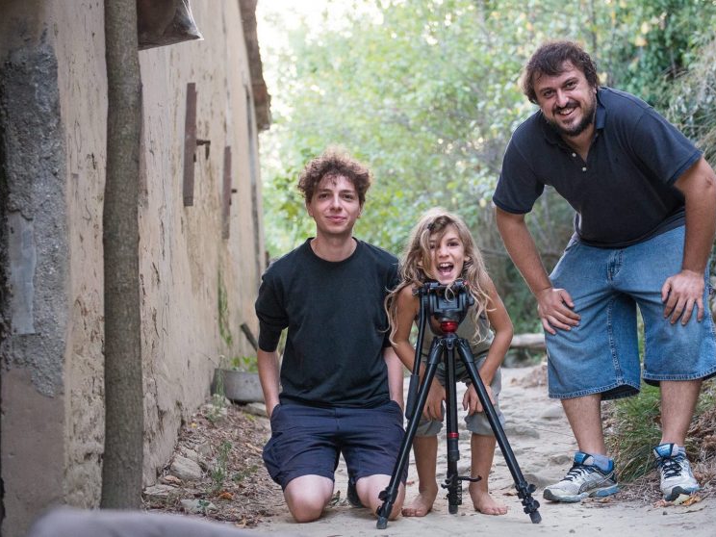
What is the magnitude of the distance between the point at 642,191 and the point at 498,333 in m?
0.84

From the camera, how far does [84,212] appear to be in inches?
137

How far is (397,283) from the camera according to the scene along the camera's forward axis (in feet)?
13.2

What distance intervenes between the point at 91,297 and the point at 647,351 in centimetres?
221

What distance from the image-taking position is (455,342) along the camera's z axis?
361cm

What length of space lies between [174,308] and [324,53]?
16.2m

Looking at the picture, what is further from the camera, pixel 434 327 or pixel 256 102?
pixel 256 102

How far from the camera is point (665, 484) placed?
377 centimetres

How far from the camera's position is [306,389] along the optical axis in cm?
403

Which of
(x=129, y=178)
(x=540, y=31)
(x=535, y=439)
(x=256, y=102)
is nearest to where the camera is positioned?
(x=129, y=178)

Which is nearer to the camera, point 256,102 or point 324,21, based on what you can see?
point 256,102

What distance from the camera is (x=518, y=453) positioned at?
5.29m

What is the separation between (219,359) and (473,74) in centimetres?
876

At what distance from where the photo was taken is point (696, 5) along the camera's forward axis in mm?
8912

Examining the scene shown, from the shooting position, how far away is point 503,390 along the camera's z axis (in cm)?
847

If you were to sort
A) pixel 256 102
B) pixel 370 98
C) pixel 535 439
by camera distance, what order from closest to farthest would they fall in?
pixel 535 439 → pixel 256 102 → pixel 370 98

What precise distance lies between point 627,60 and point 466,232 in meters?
7.25

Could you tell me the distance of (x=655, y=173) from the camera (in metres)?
3.88

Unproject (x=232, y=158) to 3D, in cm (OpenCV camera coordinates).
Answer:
(-121, -106, 949)

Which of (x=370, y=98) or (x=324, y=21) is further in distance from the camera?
(x=324, y=21)

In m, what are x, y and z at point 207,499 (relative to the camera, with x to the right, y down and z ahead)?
(-0.64, 0.98, 4.18)

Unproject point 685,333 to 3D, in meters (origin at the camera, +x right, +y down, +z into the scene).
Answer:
(1.32, 0.26, 3.89)

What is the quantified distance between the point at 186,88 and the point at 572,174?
2.99 m
